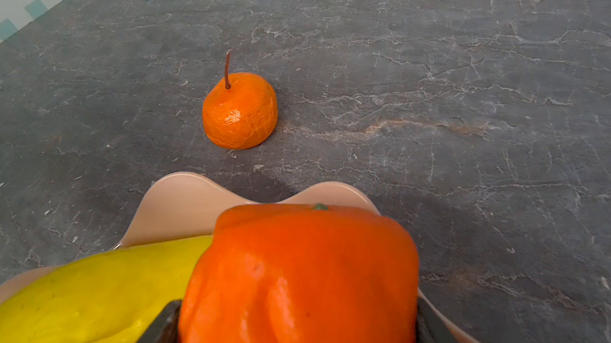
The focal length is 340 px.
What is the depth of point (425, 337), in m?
0.081
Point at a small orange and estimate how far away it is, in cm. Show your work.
Pixel: (242, 102)
Edge pixels: (223, 147), (258, 75)
Size in the image = √((258 − 223)² + (147 − 75)²) = 80 px
Physical size ≈ 5.9 cm
Depth = focal length × physical size / size in the image = 340 × 5.9 / 80 = 25.1 cm
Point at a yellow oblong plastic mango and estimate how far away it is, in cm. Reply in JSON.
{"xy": [53, 340], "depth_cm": 13.0}
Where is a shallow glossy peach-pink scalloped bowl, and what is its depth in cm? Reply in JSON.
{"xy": [185, 201], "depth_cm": 18.7}
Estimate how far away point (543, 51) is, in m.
0.269
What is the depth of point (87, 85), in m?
0.393
